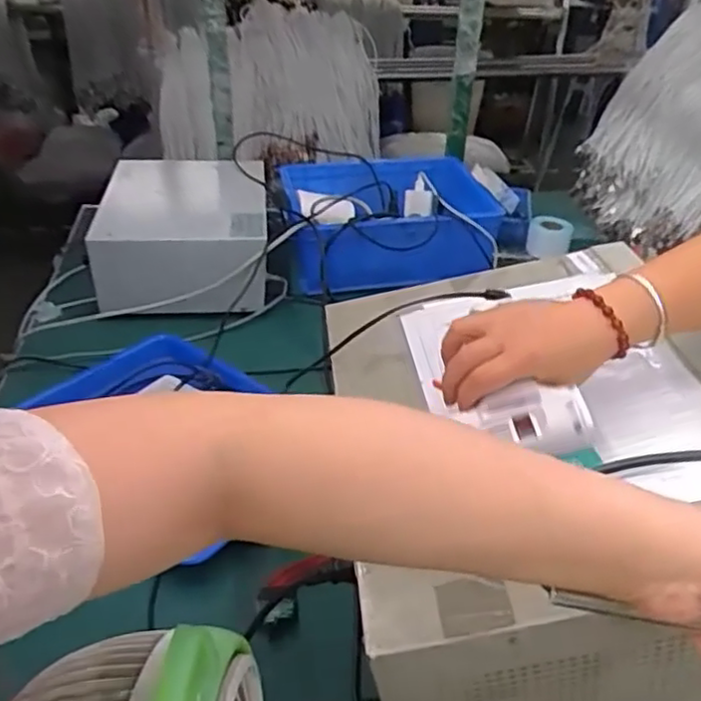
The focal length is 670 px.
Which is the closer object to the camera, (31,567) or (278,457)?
(31,567)

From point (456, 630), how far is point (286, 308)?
723 millimetres

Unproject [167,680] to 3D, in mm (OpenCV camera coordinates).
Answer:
(-82, 149, 300)

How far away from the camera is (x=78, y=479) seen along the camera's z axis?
24.5cm

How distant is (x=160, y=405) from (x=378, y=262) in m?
0.763

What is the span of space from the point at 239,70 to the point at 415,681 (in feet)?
4.621

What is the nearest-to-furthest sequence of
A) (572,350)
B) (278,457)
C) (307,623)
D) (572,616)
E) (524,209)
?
(278,457)
(572,616)
(572,350)
(307,623)
(524,209)

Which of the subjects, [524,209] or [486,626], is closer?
[486,626]

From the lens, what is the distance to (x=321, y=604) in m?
0.618

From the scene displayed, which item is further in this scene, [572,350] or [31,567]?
[572,350]

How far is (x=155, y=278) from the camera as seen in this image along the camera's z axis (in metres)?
0.972

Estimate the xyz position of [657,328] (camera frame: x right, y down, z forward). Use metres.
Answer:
(0.236, -0.017, 0.513)

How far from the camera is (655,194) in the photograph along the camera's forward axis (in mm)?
1296

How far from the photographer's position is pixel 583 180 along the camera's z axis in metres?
1.438

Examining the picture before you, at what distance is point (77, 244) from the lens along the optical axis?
46.55 inches

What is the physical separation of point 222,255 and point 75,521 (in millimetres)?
742

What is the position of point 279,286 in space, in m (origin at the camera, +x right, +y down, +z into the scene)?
(-0.113, -0.102, 1.061)

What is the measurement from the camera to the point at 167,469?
0.276 metres

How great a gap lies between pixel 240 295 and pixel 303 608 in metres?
0.518

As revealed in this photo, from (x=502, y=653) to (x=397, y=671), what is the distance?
0.067 m

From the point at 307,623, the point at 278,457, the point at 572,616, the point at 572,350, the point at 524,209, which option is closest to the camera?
the point at 278,457

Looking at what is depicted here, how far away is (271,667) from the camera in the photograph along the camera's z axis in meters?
0.585

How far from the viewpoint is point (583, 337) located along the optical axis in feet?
1.651
